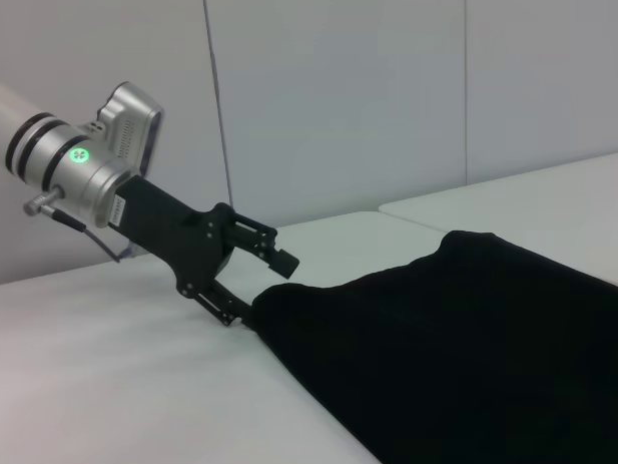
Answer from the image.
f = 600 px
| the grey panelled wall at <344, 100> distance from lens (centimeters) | 84.6 |
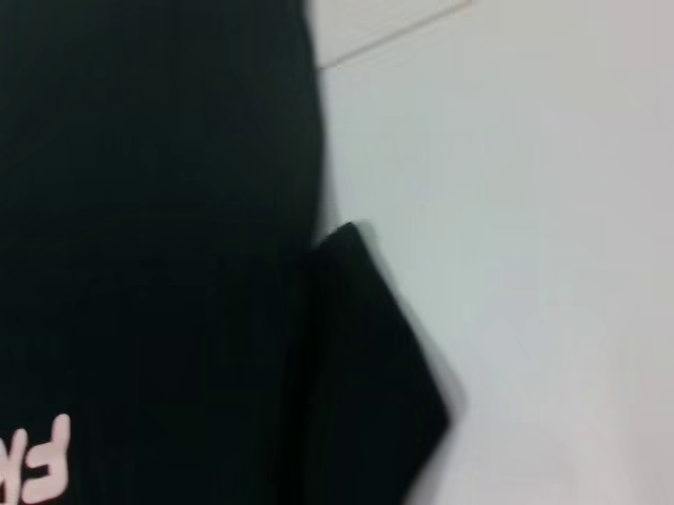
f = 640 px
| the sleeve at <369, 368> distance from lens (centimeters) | 29.6 |
